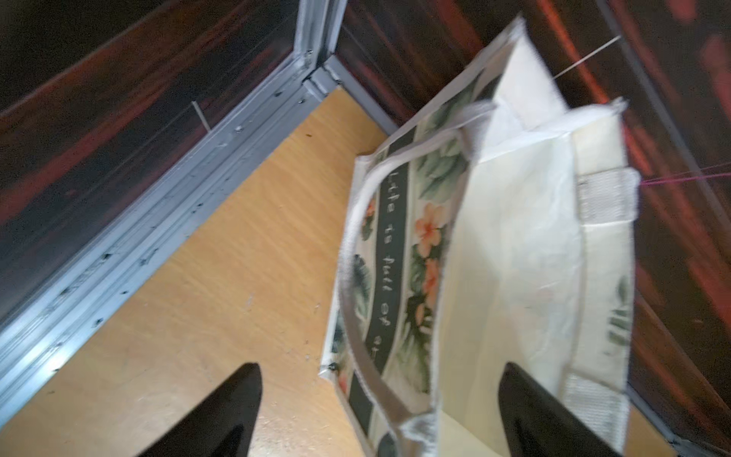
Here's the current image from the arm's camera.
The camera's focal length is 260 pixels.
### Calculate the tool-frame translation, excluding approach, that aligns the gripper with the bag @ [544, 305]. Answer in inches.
It's 6.5 in right and 3.2 in down in the gripper's frame.

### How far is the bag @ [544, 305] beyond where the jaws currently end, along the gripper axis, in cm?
12.5 cm forward.

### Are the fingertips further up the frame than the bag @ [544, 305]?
No.

